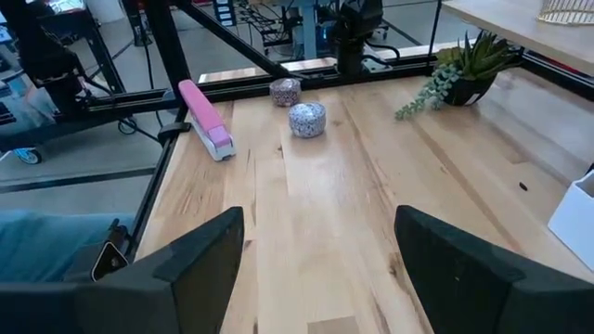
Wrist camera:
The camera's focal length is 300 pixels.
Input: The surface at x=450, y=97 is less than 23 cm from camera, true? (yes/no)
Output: no
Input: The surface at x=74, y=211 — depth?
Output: about 159.0 cm
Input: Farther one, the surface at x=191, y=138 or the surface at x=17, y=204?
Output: the surface at x=17, y=204
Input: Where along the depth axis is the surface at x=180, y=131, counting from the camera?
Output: about 55.4 cm
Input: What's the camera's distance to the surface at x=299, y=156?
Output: about 46.5 cm
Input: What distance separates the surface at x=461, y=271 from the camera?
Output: about 7.2 cm
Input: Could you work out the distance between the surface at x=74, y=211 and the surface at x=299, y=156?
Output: about 164.9 cm
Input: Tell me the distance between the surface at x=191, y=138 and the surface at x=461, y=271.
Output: about 52.0 cm
